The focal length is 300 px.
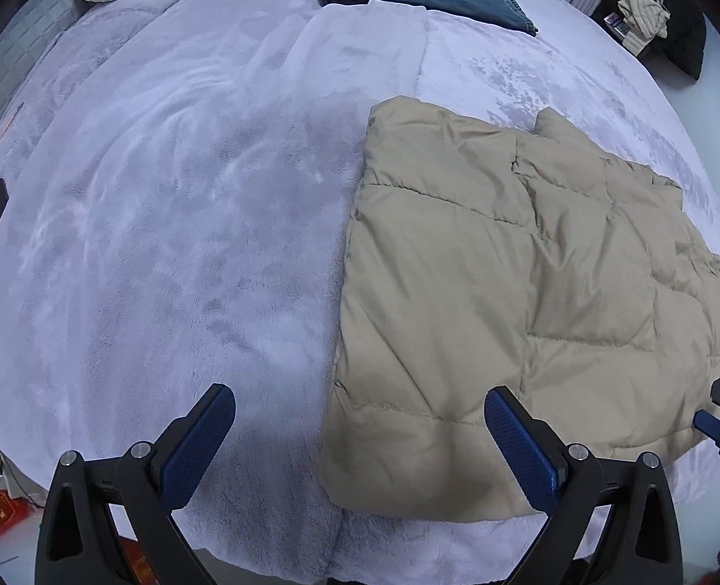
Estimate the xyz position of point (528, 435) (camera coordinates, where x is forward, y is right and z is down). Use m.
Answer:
(0.071, 0.050, 0.042)

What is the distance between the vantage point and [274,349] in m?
0.164

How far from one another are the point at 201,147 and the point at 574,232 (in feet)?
0.967

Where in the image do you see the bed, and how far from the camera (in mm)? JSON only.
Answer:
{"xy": [161, 237], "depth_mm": 170}

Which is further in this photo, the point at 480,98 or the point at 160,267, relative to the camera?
the point at 480,98

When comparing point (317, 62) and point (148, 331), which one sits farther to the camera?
point (317, 62)

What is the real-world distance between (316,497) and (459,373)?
0.111m

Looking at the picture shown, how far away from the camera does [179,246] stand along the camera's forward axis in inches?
6.71

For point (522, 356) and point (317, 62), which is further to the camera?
point (317, 62)

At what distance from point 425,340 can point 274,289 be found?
0.093 metres

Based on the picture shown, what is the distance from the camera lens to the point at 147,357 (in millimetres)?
149

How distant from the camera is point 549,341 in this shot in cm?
16.4

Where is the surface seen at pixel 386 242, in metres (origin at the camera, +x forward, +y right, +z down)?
(0.161, 0.014, -0.027)

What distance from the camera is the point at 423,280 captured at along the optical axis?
0.160 m

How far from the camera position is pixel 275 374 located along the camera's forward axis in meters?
0.160

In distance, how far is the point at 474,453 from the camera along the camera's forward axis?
5.59 inches

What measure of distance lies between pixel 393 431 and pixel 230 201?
0.585 feet

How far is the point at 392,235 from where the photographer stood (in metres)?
0.161
